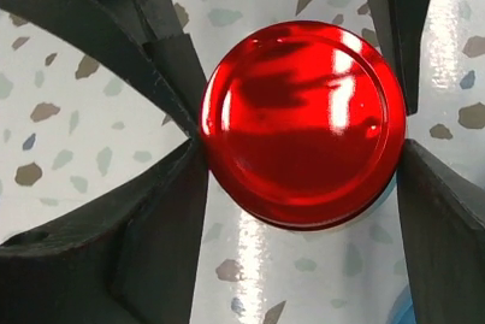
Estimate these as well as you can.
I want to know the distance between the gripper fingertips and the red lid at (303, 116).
1.4 cm
